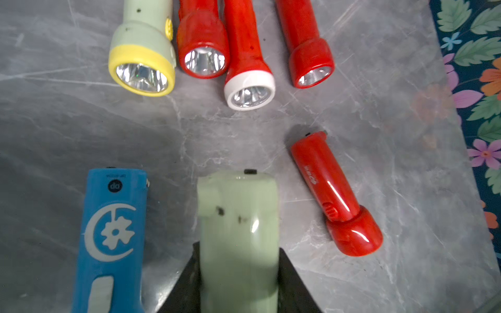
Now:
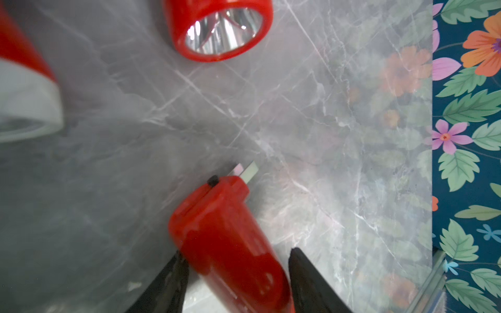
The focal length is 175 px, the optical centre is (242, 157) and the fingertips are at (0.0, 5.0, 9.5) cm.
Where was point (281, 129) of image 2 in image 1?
[335, 123]
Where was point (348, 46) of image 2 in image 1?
[373, 82]
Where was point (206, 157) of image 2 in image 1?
[300, 129]
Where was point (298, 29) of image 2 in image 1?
[340, 74]
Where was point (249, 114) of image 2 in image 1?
[318, 112]
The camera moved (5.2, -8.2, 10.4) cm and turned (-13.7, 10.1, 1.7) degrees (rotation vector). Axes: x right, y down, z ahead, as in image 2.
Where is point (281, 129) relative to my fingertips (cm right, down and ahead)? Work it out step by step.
In image 1: (335, 123)
Lens distortion: small
Corrected for the turn = (335, 123) rotated by (13.7, -10.1, -1.7) degrees = (302, 79)
Shift in y = 79 − 129 = -50 px
Pixels from centre = 79 − 157 = -78 px
Depth = (focal length × move down − pixels from centre × move ahead) / shift = (175 × (-8.2) − (-78) × 10.4) / (-50) = (-1435 − (-811.2)) / (-50) = -623.8 / (-50) = 12.5 cm
Right of the camera ≈ 2.8 cm
Down from the camera ≈ -1.8 cm
Offset = (right, down, depth) − fingertips = (2.8, -1.8, 12.5) − (0.0, 5.0, 9.5) = (2.8, -6.8, 3.0) cm
If I closed now, would that point be between the fingertips? no
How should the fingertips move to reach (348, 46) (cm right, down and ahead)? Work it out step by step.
In image 1: (373, 82)
Lens distortion: small, but non-square pixels can throw off triangulation
Estimated depth ≈ 16.5 cm
Right of the camera ≈ 10.1 cm
Down from the camera ≈ -9.8 cm
Offset = (right, down, depth) − fingertips = (10.1, -9.8, 16.5) − (0.0, 5.0, 9.5) = (10.1, -14.8, 7.0) cm
If I closed now, would that point be between the fingertips? no
